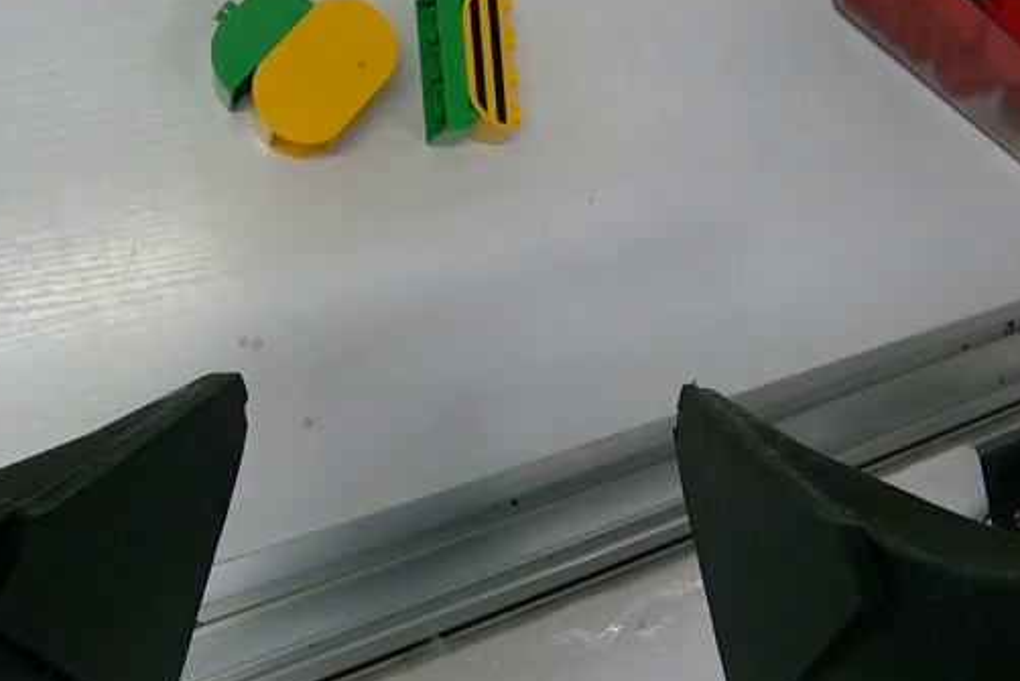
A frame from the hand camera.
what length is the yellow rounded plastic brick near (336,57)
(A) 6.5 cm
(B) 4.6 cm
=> A
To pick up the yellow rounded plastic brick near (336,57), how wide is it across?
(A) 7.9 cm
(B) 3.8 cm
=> B
